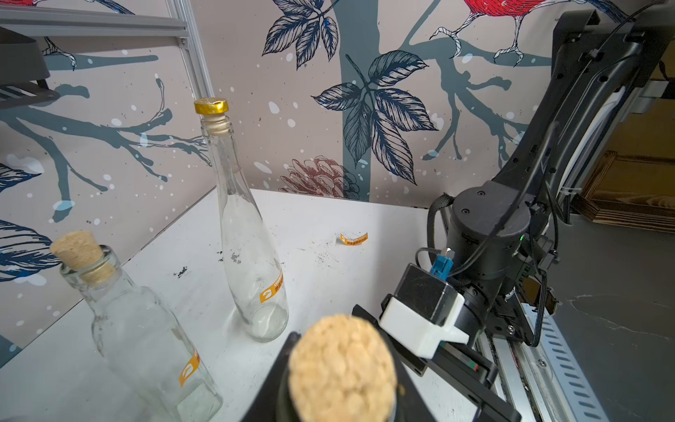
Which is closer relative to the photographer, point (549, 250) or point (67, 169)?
point (549, 250)

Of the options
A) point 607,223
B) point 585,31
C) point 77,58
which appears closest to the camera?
point 585,31

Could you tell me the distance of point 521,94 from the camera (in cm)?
54.2

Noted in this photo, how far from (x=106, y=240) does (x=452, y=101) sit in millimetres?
843

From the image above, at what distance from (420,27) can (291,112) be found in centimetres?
36.4

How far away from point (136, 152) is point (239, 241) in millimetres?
474

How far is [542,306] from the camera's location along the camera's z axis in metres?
0.37

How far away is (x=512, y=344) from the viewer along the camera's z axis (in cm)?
38.2

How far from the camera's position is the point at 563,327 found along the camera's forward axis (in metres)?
0.40

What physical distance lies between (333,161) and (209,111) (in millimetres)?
525

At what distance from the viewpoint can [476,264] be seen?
21.4 centimetres

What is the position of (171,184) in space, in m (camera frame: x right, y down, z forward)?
(-0.459, -0.056, 0.662)

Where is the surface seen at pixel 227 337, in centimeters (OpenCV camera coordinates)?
(-17.8, 20.3, 39.1)

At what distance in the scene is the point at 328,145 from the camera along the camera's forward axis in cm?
70.3

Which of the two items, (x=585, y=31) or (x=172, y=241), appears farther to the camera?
(x=172, y=241)

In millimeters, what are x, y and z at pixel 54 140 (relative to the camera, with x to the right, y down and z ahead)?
(-504, -110, 423)

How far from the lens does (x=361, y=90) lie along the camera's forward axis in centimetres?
59.5

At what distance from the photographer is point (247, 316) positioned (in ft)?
1.14

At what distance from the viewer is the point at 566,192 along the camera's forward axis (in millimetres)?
617

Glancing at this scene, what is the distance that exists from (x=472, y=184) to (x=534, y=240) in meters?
0.48

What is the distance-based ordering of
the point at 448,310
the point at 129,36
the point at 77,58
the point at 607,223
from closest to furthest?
the point at 448,310, the point at 77,58, the point at 129,36, the point at 607,223

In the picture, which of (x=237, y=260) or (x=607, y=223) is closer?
(x=237, y=260)

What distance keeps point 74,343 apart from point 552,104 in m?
0.74
